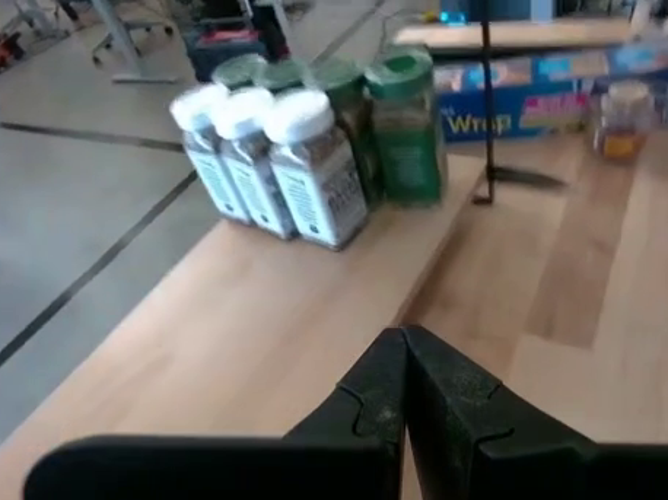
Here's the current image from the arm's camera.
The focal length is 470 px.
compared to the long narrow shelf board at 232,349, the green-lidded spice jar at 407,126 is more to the right in this shot.
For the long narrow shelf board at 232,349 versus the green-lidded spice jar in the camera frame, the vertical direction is down.
